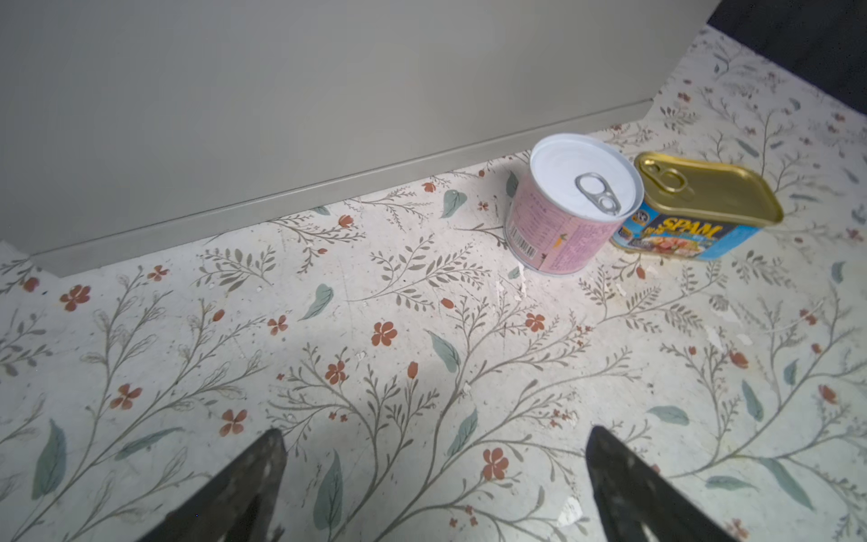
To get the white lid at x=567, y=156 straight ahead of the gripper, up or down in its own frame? Up.
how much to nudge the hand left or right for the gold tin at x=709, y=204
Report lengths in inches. Right: 7.8 in.
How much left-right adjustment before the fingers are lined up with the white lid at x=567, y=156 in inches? Right: 3.7 in.
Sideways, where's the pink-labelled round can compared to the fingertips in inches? Right: 3.7 in.
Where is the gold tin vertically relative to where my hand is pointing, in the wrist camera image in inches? Up: 1.2 in.
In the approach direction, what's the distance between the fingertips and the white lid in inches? 6.2 in.
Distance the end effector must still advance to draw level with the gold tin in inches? 5.8 in.
